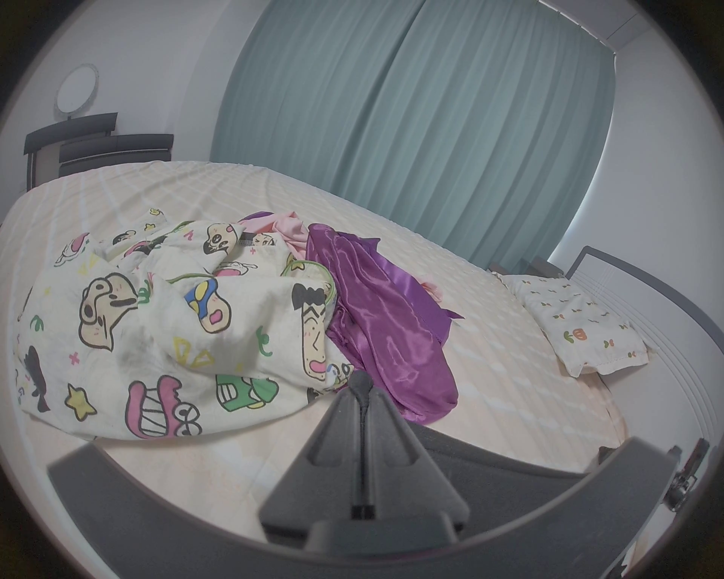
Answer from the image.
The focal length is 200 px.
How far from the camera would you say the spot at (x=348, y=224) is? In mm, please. Roughly 587 mm.
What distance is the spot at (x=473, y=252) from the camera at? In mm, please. Roughly 1225 mm.
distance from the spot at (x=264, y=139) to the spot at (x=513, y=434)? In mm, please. Roughly 2160 mm.
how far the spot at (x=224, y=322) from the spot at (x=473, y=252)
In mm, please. Roughly 1439 mm.
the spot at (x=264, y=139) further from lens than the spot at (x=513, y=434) Yep.
